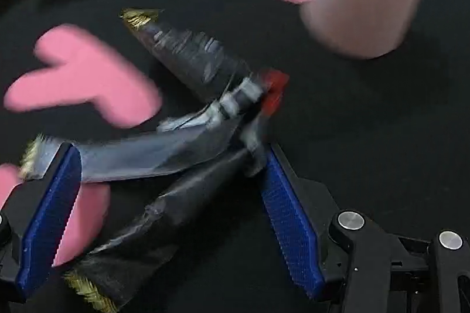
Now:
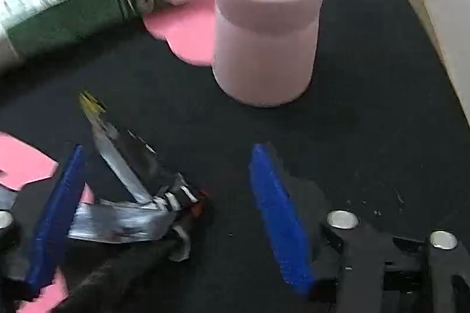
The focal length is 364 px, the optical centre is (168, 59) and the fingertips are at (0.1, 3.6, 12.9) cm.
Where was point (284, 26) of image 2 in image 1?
out of view
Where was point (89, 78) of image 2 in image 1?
out of view
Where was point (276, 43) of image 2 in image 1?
out of view
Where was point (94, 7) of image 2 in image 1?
out of view
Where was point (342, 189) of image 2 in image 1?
[410, 155]
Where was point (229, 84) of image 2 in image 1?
[320, 24]
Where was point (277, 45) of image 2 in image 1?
out of view
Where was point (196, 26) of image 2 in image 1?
out of view
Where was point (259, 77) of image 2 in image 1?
[351, 24]
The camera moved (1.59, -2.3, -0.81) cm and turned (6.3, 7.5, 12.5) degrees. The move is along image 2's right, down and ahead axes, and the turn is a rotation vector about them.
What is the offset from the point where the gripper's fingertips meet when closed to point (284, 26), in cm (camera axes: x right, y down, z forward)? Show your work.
Same point in image 1: out of view, so can't triangulate
Depth: about 13.4 cm
Right of the camera: about 4.4 cm
Down from the camera: about -1.3 cm
From the fingertips = (right, down, depth) - fingertips = (4.4, -1.3, 13.4) - (0.1, 3.6, 12.9) = (4.3, -4.9, 0.5) cm
Between the fingers? no
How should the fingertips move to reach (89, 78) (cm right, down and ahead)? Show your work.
Same point in image 1: out of view, so can't triangulate
Depth: about 19.8 cm
Right of the camera = (x - centre x) * depth / focal length = (89 - 168) * 19.8 / 364 = -4.3 cm
Down from the camera = (y - centre y) * depth / focal length = (78 - 59) * 19.8 / 364 = 1.0 cm
From the fingertips = (right, down, depth) - fingertips = (-4.3, 1.0, 19.8) - (0.1, 3.6, 12.9) = (-4.4, -2.6, 6.9) cm
Between the fingers? no
